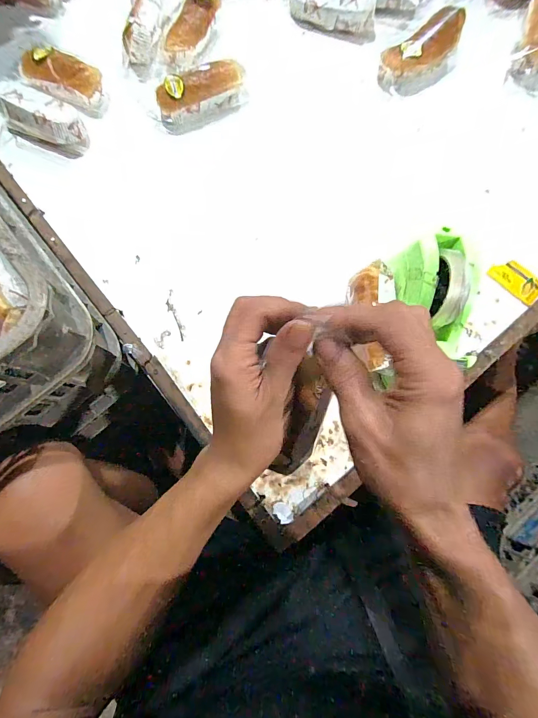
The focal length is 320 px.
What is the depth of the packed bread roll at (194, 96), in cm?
51.7
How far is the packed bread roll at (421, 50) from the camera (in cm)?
52.8
